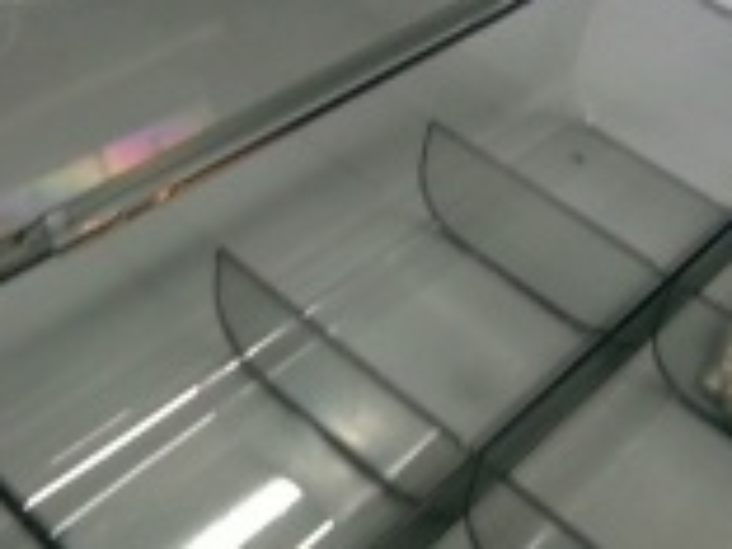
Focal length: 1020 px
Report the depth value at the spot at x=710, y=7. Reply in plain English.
The depth of the spot at x=710, y=7 is 0.225 meters.

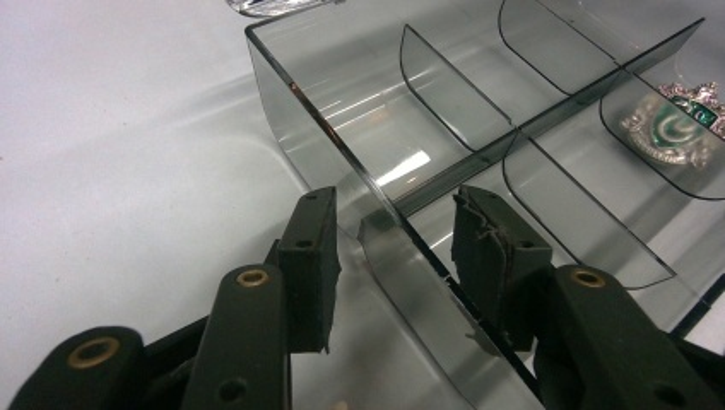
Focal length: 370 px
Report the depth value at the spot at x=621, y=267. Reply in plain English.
The depth of the spot at x=621, y=267 is 0.116 meters.

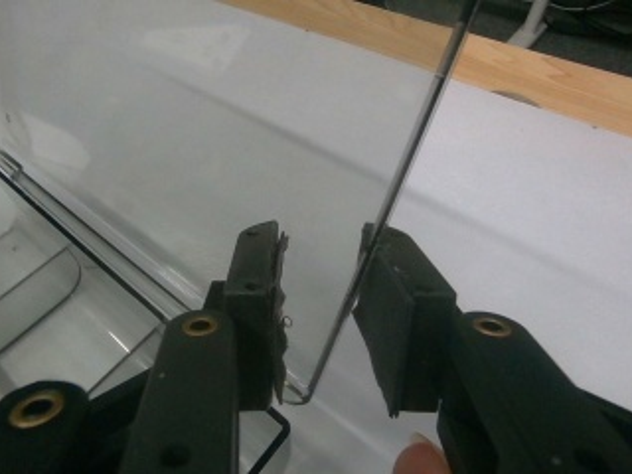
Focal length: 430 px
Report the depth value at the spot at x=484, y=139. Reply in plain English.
The depth of the spot at x=484, y=139 is 0.254 meters.

